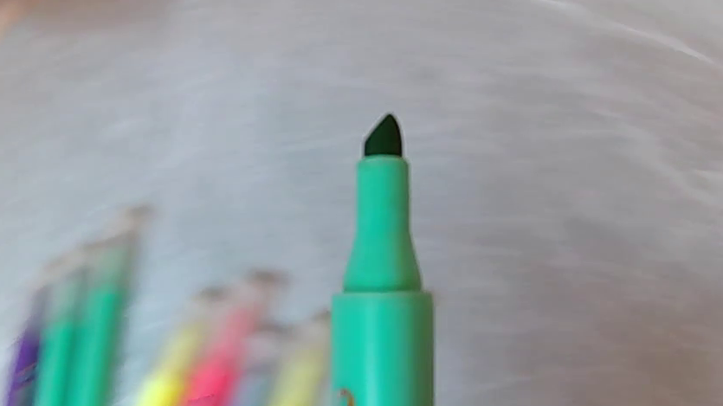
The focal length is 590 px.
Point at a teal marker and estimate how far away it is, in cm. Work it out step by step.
Location: (382, 315)
Opposite edges: (331, 360), (432, 359)
Size in the image = sqrt((432 - 331)**2 + (360 - 359)**2) = 101 px
Physical size ~ 1.4 cm
Depth = focal length * physical size / size in the image = 590 * 1.4 / 101 = 8.2 cm
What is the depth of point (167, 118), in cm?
27.3
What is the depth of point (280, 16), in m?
0.288
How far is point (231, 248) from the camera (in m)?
0.238
